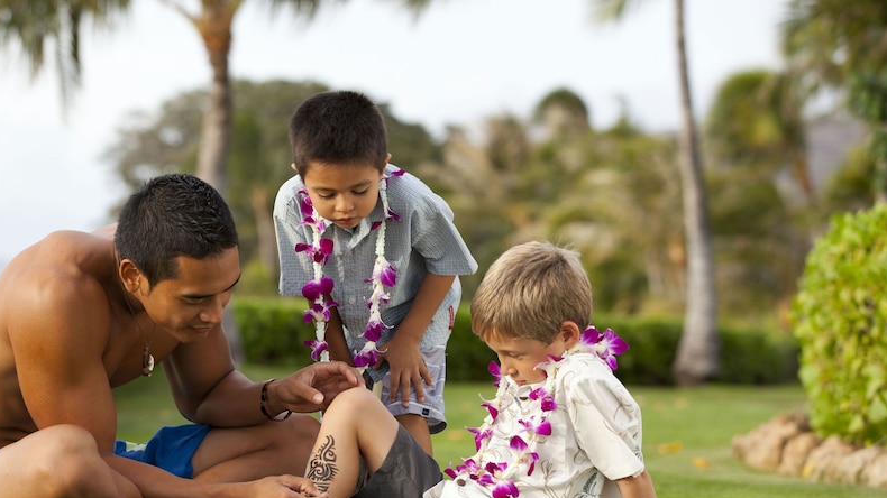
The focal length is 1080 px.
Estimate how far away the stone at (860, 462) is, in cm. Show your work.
Edges: (832, 478), (884, 449)
Real span ≈ 33.9 cm
Apparent span = √((884 - 832)² + (478 - 449)²) = 60 px
Distance from the camera = focal length · real span / apparent span = 1080 · 33.9 / 60 = 610.2 cm
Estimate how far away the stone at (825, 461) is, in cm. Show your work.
Edges: (840, 437), (806, 479)
Real span ≈ 32.3 cm
Apparent span = √((840 - 806)² + (479 - 437)²) = 54 px
Distance from the camera = focal length · real span / apparent span = 1080 · 32.3 / 54 = 646.0 cm
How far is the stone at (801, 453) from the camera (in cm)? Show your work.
Edges: (809, 432), (783, 474)
Real span ≈ 32.1 cm
Apparent span = √((809 - 783)² + (474 - 432)²) = 49 px
Distance from the camera = focal length · real span / apparent span = 1080 · 32.1 / 49 = 707.5 cm
